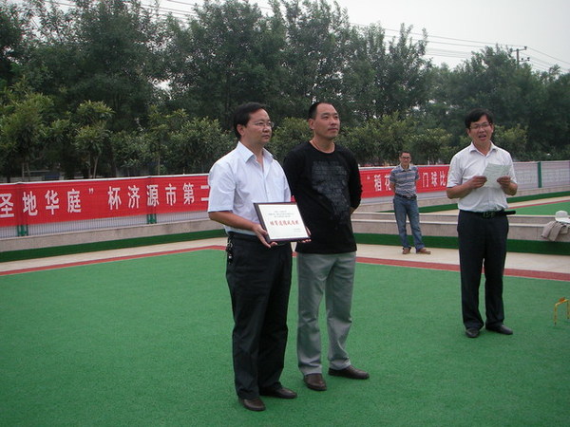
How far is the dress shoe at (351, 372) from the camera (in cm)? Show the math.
Edge pixels: (328, 369), (369, 376)
Physical size parallel to the image plane ≈ 27.1 cm
Size in pixels = √((369 - 328)² + (376 - 369)²) = 42 px
Focal length ≈ 630 px
Distance from the camera = focal length × physical size / size in pixels = 630 × 27.1 / 42 = 406.5 cm
